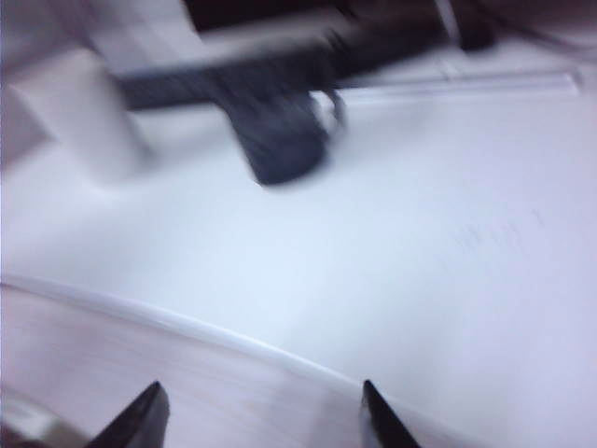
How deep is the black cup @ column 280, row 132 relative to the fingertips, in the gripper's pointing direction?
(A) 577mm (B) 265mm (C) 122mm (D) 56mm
B
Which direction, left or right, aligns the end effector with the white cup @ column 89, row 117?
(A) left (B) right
A
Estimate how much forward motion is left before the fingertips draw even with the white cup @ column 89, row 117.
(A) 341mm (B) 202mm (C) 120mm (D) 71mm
A
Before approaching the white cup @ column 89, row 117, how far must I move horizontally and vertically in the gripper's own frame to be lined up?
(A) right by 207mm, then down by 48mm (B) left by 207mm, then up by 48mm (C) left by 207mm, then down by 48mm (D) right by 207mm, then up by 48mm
C
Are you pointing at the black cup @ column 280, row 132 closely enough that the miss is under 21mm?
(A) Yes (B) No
B
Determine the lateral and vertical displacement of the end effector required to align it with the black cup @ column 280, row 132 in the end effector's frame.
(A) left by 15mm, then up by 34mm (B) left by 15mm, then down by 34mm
B
